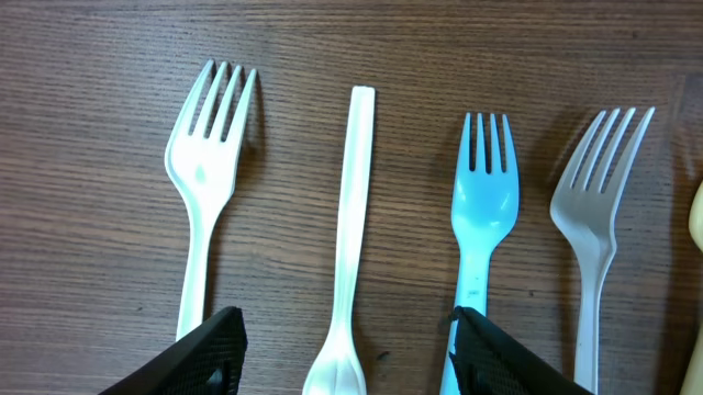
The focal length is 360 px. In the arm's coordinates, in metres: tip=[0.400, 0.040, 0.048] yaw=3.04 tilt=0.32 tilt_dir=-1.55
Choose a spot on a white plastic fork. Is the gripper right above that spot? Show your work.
White plastic fork: at (201, 158)
Where the gripper would land: (355, 259)
Error right in the image ≈ -0.059 m
Error up in the image ≈ 0.042 m
Image right, in the arm's axes = (cos(yaw), sin(yaw)) = (cos(3.04), sin(3.04)) = (-0.995, 0.101)
Image up, in the arm's axes = (-sin(yaw), cos(yaw)) = (-0.101, -0.995)
Move = error right · image right + error up · image up = -0.059 · (-0.995, 0.101) + 0.042 · (-0.101, -0.995) = (0.054, -0.048) m
New position = tip + move = (0.400, 0.040) + (0.054, -0.048) = (0.454, -0.008) m
Distance to move = √(0.054² + (-0.048)²) = 0.072 m
Lined up (within 0.02 m)? 0.072 ≥ 0.02, so no
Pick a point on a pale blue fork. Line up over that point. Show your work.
Pale blue fork: at (487, 190)
Where the gripper would land: (355, 259)
Error right in the image ≈ 0.050 m
Error up in the image ≈ 0.030 m
Image right, in the arm's axes = (cos(yaw), sin(yaw)) = (cos(3.04), sin(3.04)) = (-0.995, 0.101)
Image up, in the arm's axes = (-sin(yaw), cos(yaw)) = (-0.101, -0.995)
Move = error right · image right + error up · image up = 0.050 · (-0.995, 0.101) + 0.030 · (-0.101, -0.995) = (-0.053, -0.025) m
New position = tip + move = (0.400, 0.040) + (-0.053, -0.025) = (0.347, 0.015) m
Distance to move = √((-0.053)² + (-0.025)²) = 0.059 m
Already lined up (within 0.02 m)? 0.059 ≥ 0.02, so no
